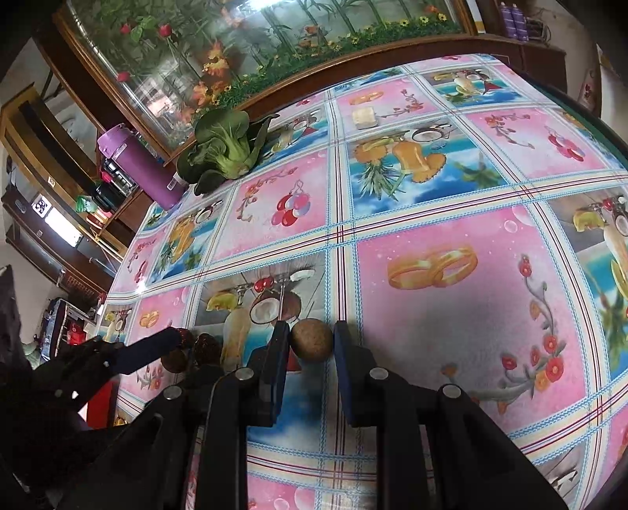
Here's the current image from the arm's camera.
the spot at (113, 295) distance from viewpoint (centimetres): 32.2
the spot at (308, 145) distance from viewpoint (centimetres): 27.8
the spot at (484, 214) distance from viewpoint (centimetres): 12.3
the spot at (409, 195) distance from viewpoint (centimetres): 16.0
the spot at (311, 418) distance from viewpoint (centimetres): 10.8
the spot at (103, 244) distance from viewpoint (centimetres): 147.8
